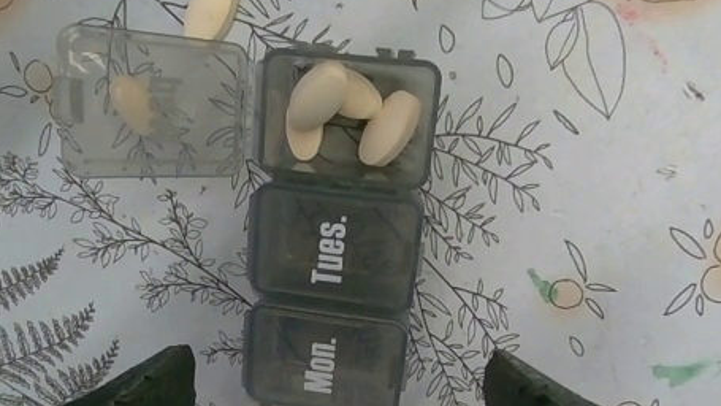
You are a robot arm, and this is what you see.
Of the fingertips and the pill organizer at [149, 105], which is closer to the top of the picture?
the pill organizer at [149, 105]
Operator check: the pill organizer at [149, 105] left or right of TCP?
left
